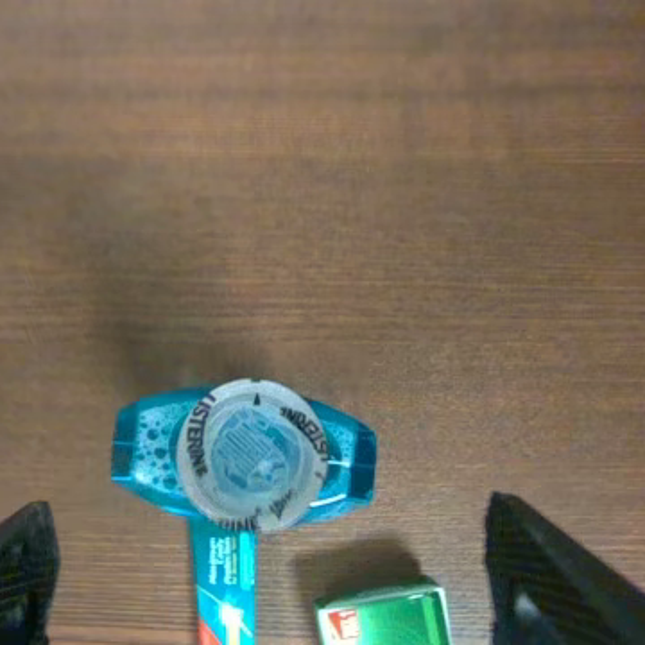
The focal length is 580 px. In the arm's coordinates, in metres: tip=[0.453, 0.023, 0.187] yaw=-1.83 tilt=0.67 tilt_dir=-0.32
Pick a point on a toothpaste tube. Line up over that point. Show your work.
Toothpaste tube: at (217, 583)
Where the gripper would land: (243, 520)
Error right in the image ≈ -0.006 m
Error up in the image ≈ -0.043 m
Image right, in the arm's axes = (cos(yaw), sin(yaw)) = (cos(-1.83), sin(-1.83)) = (-0.256, -0.967)
Image up, in the arm's axes = (-sin(yaw), cos(yaw)) = (0.967, -0.256)
Move = error right × image right + error up × image up = -0.006 × (-0.256, -0.967) + (-0.043) × (0.967, -0.256) = (-0.040, 0.017) m
New position = tip + move = (0.453, 0.023) + (-0.040, 0.017) = (0.413, 0.040) m
Distance to move = √((-0.040)² + 0.017²) = 0.043 m
Lined up before the move (within 0.02 m)? 0.043 ≥ 0.02, so no
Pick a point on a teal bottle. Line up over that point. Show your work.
Teal bottle: at (240, 455)
Where the gripper would land: (243, 520)
Error right in the image ≈ -0.001 m
Error up in the image ≈ 0.012 m
Image right, in the arm's axes = (cos(yaw), sin(yaw)) = (cos(-1.83), sin(-1.83)) = (-0.256, -0.967)
Image up, in the arm's axes = (-sin(yaw), cos(yaw)) = (0.967, -0.256)
Move = error right × image right + error up × image up = -0.001 × (-0.256, -0.967) + 0.012 × (0.967, -0.256) = (0.012, -0.002) m
New position = tip + move = (0.453, 0.023) + (0.012, -0.002) = (0.465, 0.021) m
Distance to move = √(0.012² + (-0.002)²) = 0.012 m
Lined up before the move (within 0.02 m)? 0.012 < 0.02, so yes
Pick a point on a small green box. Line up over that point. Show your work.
Small green box: at (386, 617)
Where the gripper would land: (243, 520)
Error right in the image ≈ 0.067 m
Error up in the image ≈ -0.055 m
Image right, in the arm's axes = (cos(yaw), sin(yaw)) = (cos(-1.83), sin(-1.83)) = (-0.256, -0.967)
Image up, in the arm's axes = (-sin(yaw), cos(yaw)) = (0.967, -0.256)
Move = error right × image right + error up × image up = 0.067 × (-0.256, -0.967) + (-0.055) × (0.967, -0.256) = (-0.070, -0.051) m
New position = tip + move = (0.453, 0.023) + (-0.070, -0.051) = (0.383, -0.028) m
Distance to move = √((-0.070)² + (-0.051)²) = 0.087 m
Lined up before the move (within 0.02 m)? 0.087 ≥ 0.02, so no
